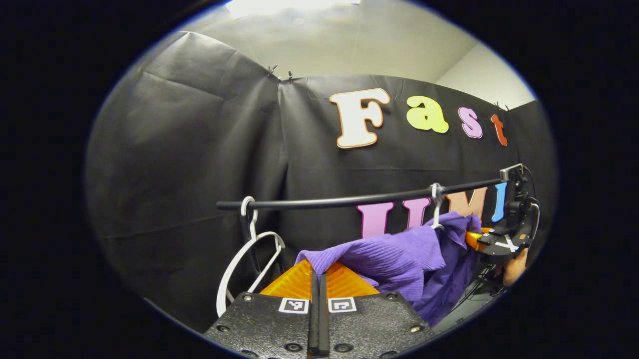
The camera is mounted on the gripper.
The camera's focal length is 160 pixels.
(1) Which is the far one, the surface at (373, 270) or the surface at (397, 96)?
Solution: the surface at (397, 96)
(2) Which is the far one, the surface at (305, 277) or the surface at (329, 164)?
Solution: the surface at (329, 164)
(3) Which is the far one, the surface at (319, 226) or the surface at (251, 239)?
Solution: the surface at (319, 226)
